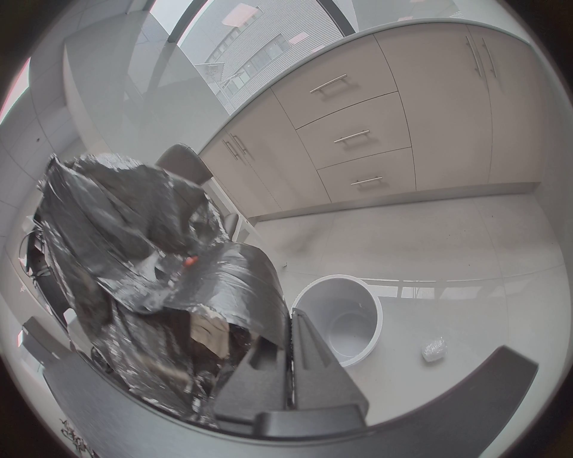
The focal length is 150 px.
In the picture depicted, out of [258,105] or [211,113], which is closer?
[258,105]

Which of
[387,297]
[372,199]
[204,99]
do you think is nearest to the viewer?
[387,297]

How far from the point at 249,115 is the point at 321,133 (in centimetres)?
37.0

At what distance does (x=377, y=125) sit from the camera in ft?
1.540

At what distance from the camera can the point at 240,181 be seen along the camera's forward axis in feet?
3.420

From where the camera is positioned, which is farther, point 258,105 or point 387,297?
point 258,105

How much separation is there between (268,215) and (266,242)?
271 mm

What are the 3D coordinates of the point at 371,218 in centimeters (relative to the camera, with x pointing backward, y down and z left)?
(-77.9, -6.3, -46.6)

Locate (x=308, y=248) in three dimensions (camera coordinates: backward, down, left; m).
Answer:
(-0.888, 0.108, -0.126)

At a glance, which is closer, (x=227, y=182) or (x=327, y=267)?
(x=327, y=267)

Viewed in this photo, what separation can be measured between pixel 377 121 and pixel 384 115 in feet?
0.120

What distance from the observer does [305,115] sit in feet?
1.825

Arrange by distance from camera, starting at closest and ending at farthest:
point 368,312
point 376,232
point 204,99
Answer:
1. point 368,312
2. point 376,232
3. point 204,99

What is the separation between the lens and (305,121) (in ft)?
1.896

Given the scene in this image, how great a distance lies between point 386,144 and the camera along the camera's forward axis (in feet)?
1.659

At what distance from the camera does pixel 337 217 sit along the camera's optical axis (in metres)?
0.937

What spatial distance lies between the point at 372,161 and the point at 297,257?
0.623m

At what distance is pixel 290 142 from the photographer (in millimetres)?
687

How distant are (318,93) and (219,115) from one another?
1.097 meters

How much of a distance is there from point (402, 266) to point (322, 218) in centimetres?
57.9

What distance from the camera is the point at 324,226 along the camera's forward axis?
0.942 metres

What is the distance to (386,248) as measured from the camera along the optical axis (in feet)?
2.022

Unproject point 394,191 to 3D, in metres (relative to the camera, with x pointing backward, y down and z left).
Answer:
(-0.640, -0.183, -0.522)
